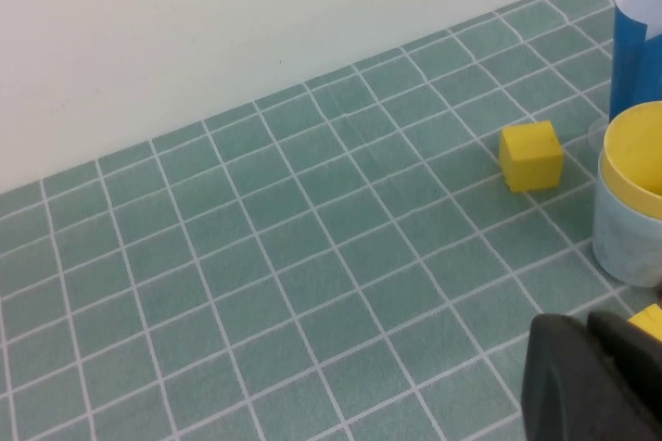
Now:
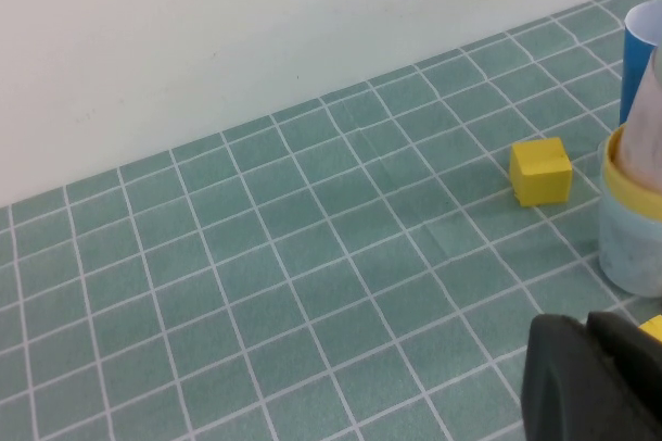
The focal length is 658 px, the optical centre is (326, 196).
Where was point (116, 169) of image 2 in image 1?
[94, 161]
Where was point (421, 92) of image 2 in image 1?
[408, 76]
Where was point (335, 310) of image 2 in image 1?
[322, 303]
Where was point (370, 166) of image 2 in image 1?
[356, 153]
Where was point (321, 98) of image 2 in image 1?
[305, 83]
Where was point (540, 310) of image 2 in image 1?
[533, 299]
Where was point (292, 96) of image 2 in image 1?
[275, 81]
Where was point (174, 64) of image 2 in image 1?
[151, 51]
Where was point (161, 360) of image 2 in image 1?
[143, 359]
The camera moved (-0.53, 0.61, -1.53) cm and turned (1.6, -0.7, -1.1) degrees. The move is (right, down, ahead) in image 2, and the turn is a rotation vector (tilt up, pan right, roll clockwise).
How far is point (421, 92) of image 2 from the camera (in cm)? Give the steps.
Match in image 1: (408, 76)
Lens distortion: small
With the camera's turn undone = (408, 76) rotated by (-1.6, 0.7, 1.1) degrees = (418, 96)
Shift in y = 96 - 92 = 4 px, too small to triangulate
Estimated depth ≈ 62.3 cm
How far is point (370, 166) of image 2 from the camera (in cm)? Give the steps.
Match in image 1: (356, 153)
Lens distortion: small
With the camera's turn undone = (356, 153) rotated by (-1.6, 0.7, 1.1) degrees = (365, 172)
Shift in y = 172 - 166 = 6 px, too small to triangulate
Estimated depth ≈ 56.5 cm
